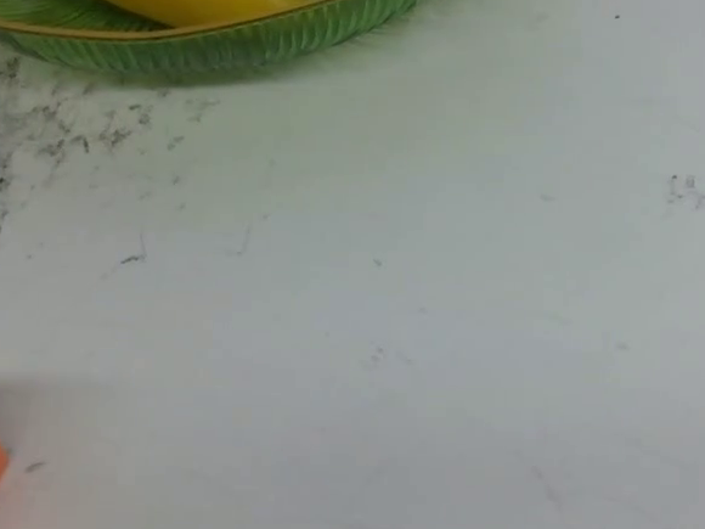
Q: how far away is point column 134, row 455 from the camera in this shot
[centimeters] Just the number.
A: 28.2
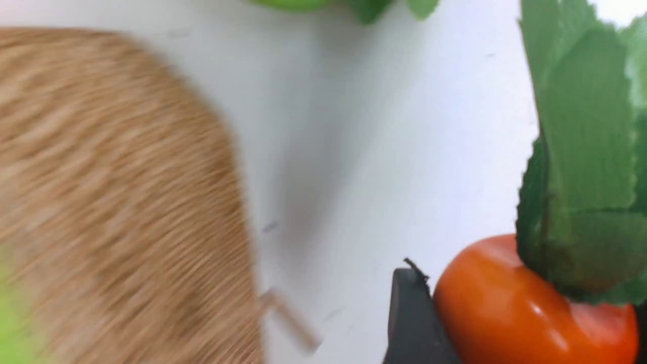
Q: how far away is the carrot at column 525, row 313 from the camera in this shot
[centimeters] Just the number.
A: 7.7
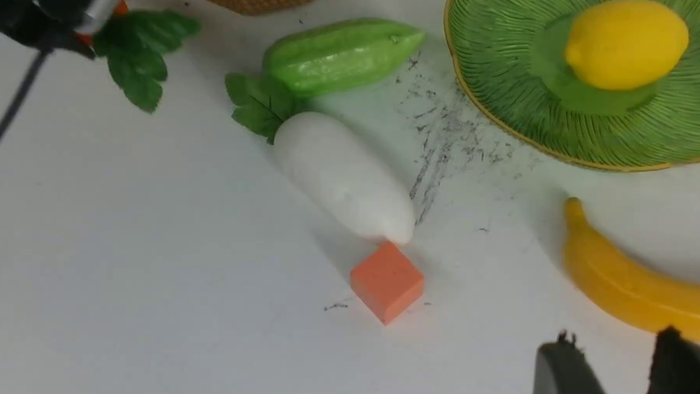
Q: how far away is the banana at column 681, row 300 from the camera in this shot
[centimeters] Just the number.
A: 44.5
